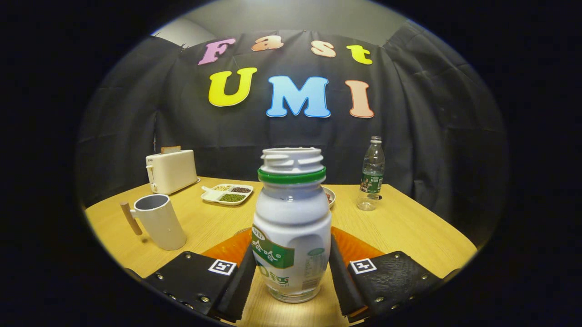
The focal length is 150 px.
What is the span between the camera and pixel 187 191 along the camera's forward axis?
1.550 feet

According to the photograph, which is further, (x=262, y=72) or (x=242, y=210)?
(x=262, y=72)

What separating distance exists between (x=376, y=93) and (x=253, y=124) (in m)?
0.778

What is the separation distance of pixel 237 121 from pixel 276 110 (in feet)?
0.786

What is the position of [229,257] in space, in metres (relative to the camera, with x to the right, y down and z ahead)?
(-0.046, 0.072, 0.080)

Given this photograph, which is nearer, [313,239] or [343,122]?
[313,239]

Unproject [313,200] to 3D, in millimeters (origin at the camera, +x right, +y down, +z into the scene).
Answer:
(11, 21, 86)

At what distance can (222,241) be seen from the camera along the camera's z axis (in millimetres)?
231

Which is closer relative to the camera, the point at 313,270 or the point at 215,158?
the point at 313,270

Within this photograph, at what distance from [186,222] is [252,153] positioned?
0.584m

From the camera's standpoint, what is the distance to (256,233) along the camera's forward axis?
89mm

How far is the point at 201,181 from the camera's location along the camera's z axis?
1.982ft

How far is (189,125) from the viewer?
78.7 cm

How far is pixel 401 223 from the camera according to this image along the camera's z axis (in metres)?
0.285

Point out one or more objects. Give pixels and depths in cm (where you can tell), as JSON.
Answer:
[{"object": "orange coaster", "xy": [359, 247], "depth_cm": 9.4}, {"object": "capless juice bottle", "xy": [291, 226], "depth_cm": 8.1}, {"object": "cup", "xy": [159, 220]}]

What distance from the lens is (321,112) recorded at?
29.12 inches

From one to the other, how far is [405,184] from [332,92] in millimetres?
748

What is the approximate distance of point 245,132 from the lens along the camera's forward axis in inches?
30.71
